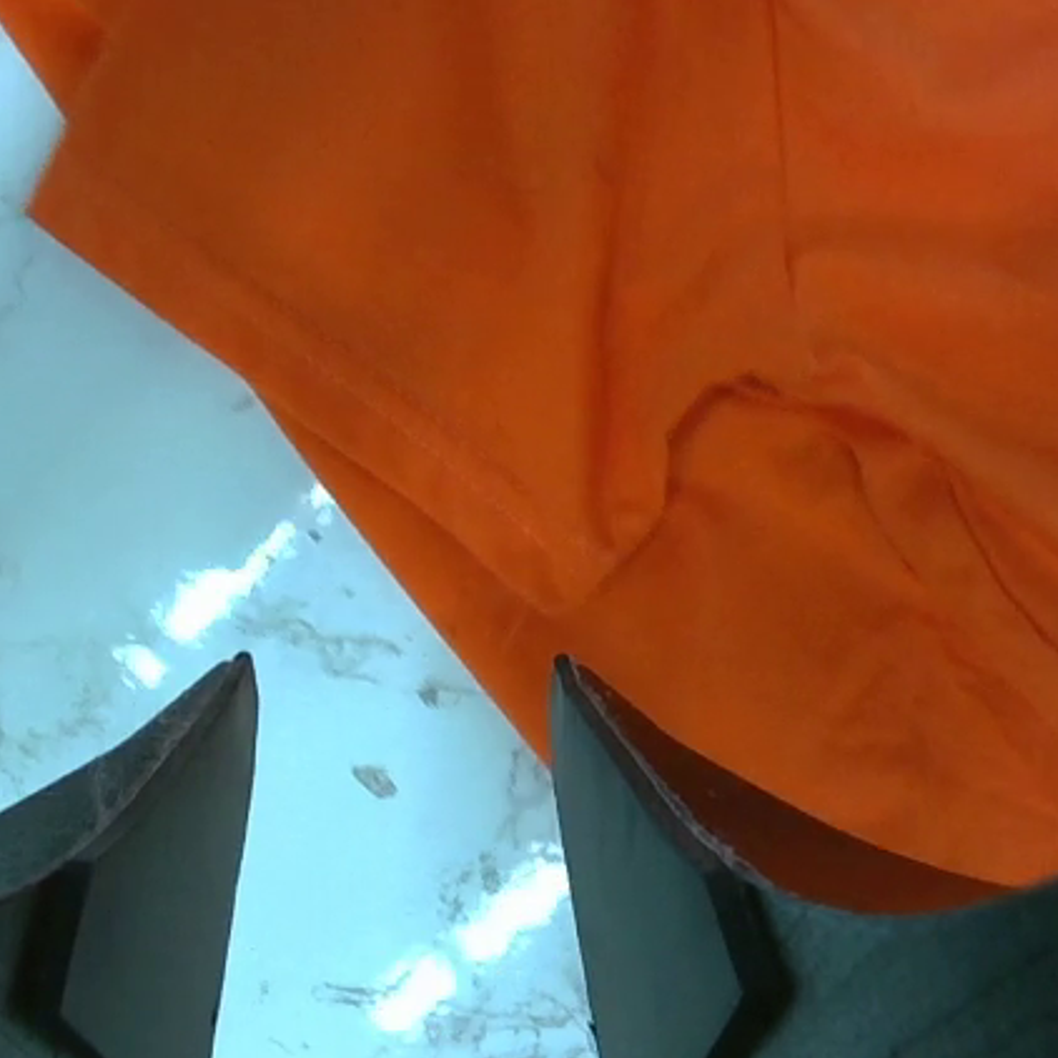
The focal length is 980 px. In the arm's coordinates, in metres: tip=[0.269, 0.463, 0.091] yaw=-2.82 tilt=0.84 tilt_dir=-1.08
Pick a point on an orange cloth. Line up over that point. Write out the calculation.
Orange cloth: at (730, 312)
Spot straight below the gripper: (459, 631)
Gap right in the image ≈ 0.057 m
Gap up in the image ≈ 0.066 m
Image right, in the arm's axes = (cos(yaw), sin(yaw)) = (cos(-2.82), sin(-2.82)) = (-0.949, -0.316)
Image up, in the arm's axes = (-sin(yaw), cos(yaw)) = (0.316, -0.949)
Move = gap right × image right + gap up × image up = 0.057 × (-0.949, -0.316) + 0.066 × (0.316, -0.949) = (-0.033, -0.081) m
Target = tip + move = (0.269, 0.463) + (-0.033, -0.081) = (0.236, 0.382) m
Length of the move = √((-0.033)² + (-0.081)²) = 0.087 m
Lined up already (within 0.02 m)? 0.087 ≥ 0.02, so no
